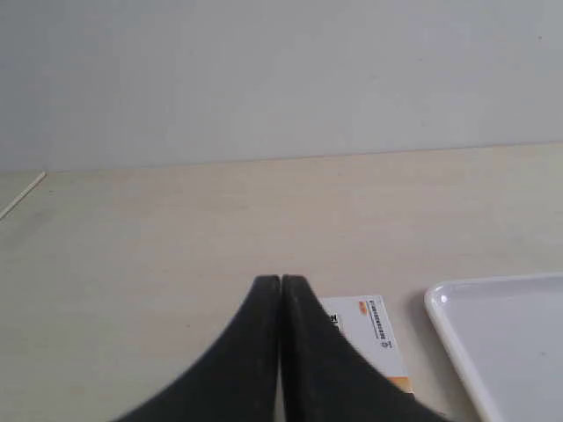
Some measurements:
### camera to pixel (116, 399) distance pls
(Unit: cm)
32.4 centimeters.

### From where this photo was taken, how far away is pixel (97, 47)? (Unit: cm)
59.3 centimeters.

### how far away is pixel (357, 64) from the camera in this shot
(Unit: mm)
610 millimeters.

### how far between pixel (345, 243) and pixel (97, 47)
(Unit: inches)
16.7 inches.

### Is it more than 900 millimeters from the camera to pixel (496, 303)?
Nope.

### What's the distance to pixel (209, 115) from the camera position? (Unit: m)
0.647 meters.

